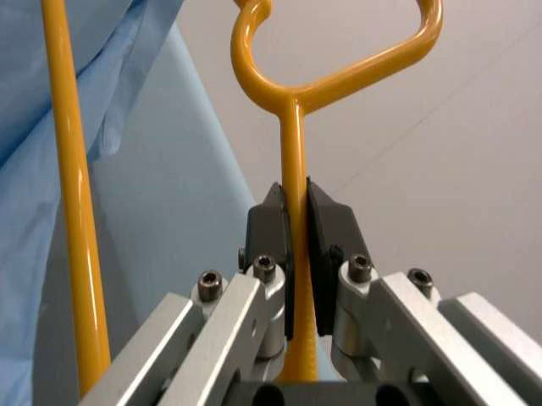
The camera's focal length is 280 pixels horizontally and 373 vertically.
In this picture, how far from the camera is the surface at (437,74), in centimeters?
about 82.4 centimeters
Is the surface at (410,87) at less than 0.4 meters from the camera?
nope
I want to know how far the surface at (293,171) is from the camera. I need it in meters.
about 0.127 meters
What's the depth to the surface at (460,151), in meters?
about 0.765 meters
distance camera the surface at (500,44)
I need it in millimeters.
about 799 millimeters
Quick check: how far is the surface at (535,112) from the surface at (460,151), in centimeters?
about 20.5 centimeters
